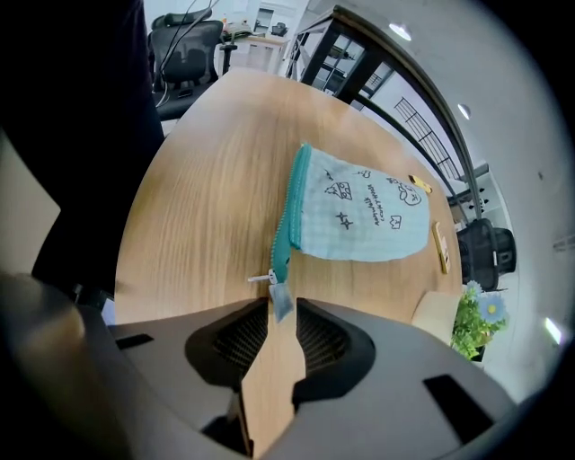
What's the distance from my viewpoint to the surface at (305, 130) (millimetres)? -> Roughly 189 millimetres.
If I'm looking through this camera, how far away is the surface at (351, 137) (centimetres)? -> Roughly 22.9 centimetres.
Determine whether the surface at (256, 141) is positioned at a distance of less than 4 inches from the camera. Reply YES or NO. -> NO.
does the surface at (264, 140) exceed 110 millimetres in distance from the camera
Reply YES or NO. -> YES.
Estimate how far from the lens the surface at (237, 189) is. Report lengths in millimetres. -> Roughly 143 millimetres.
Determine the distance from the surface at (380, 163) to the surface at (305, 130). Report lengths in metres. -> Roughly 0.180 metres.
